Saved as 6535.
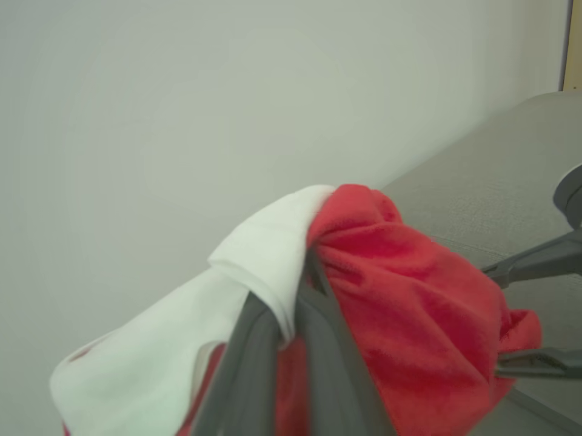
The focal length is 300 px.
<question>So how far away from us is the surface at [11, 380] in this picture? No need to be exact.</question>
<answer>around 17in</answer>
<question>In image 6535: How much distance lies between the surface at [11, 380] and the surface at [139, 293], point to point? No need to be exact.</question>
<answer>around 9in</answer>
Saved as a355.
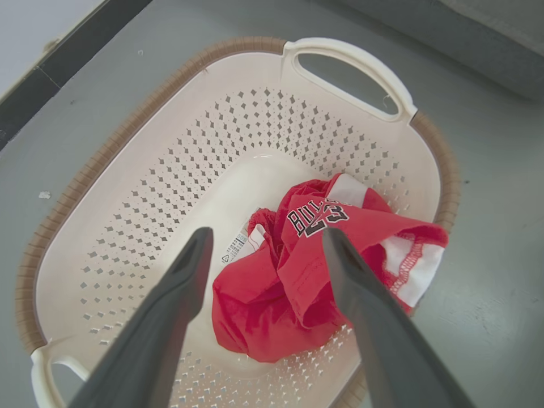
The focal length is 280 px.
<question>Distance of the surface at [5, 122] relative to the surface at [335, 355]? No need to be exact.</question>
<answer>around 20in</answer>
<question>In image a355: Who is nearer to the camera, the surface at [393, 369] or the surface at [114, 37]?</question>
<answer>the surface at [393, 369]</answer>
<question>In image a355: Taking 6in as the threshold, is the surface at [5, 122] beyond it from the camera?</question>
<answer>yes</answer>
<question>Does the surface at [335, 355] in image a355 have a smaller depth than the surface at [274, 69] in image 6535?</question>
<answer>yes</answer>
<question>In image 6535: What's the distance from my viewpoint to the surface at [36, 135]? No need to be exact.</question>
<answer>around 15in</answer>
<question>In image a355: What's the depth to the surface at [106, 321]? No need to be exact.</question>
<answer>around 9in</answer>
